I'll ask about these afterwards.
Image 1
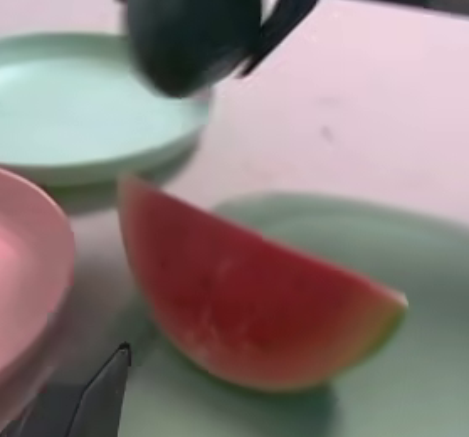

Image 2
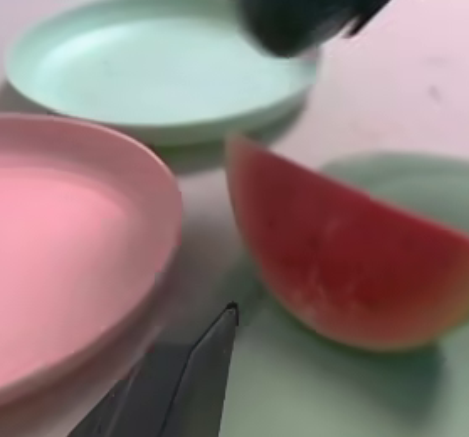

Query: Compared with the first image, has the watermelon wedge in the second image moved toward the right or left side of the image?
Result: Right
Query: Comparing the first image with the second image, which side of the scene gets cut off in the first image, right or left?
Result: Left
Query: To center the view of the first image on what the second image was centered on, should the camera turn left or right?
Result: Left
